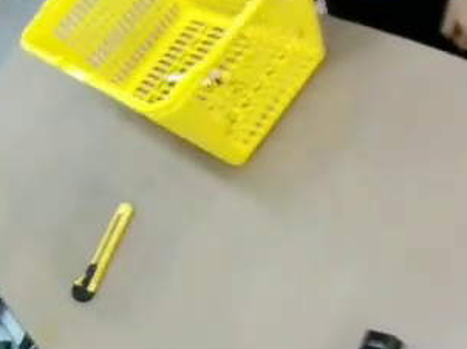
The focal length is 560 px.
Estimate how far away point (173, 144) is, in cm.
76.3
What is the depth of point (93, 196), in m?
0.80
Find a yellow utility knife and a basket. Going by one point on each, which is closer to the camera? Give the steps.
Yellow utility knife: at (87, 283), depth ≈ 72.4 cm
Basket: at (184, 14), depth ≈ 84.6 cm
Compare the depths: 72.4 < 84.6
Closer: yellow utility knife
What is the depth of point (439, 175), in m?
0.55
